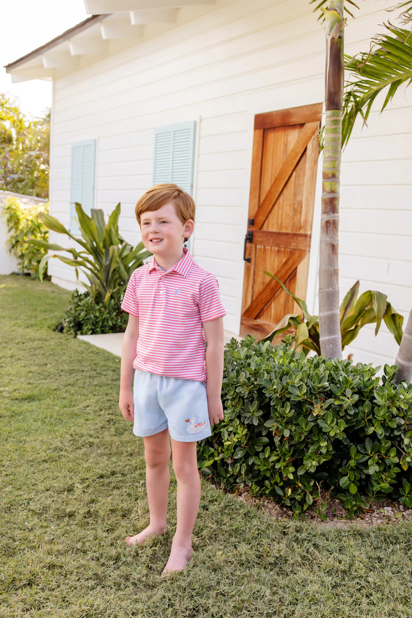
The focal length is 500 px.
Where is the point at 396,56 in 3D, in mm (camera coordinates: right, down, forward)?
(1028, -1366, 2693)

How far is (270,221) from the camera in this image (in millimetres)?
4910

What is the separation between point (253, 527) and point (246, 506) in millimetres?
168

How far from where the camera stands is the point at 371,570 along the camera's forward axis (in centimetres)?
185

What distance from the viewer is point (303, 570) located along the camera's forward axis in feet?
6.03

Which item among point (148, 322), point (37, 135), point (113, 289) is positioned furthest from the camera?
point (37, 135)

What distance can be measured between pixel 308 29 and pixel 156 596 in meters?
4.42

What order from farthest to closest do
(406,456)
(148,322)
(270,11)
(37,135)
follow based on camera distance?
(37,135) → (270,11) → (406,456) → (148,322)

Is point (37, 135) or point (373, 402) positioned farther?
point (37, 135)

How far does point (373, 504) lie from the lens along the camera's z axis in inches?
91.7

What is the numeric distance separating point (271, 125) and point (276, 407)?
3.36 m

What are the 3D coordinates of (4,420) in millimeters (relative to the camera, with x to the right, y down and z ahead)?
(-1268, 698, 3133)

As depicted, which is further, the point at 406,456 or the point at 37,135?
the point at 37,135

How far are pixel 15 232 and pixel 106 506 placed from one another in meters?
8.64

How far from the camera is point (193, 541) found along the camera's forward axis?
6.58 ft

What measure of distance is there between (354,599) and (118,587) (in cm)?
82

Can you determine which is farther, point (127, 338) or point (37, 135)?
point (37, 135)

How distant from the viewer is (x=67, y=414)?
10.7 feet

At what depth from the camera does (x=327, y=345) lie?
2.62 meters

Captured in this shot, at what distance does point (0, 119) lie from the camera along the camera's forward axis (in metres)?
14.3

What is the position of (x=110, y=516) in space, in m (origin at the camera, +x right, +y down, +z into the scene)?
(-0.42, 0.90, 2.17)

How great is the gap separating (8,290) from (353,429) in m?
7.03

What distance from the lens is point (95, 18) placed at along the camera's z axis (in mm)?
6344
